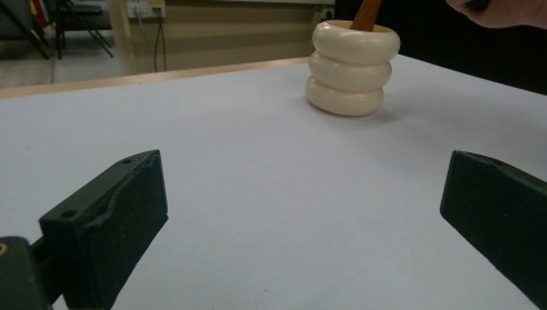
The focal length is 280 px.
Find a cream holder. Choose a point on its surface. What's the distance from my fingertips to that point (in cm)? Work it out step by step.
Where the fingertips would meet: at (298, 160), depth ~ 11.2 cm
Cream holder: at (350, 67), depth ~ 32.0 cm
Ahead = object depth - fingertip depth = 32.0 - 11.2 = 20.8 cm
Right of the fingertips ~ 7.8 cm
Down from the fingertips ~ -10.2 cm
Total distance = sqrt(ahead**2 + right**2 + down**2) = sqrt(20.8**2 + 7.8**2 + (-10.2)**2) = 24.4 cm
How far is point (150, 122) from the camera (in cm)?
30.6
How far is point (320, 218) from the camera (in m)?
0.205
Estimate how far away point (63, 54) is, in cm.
275.1
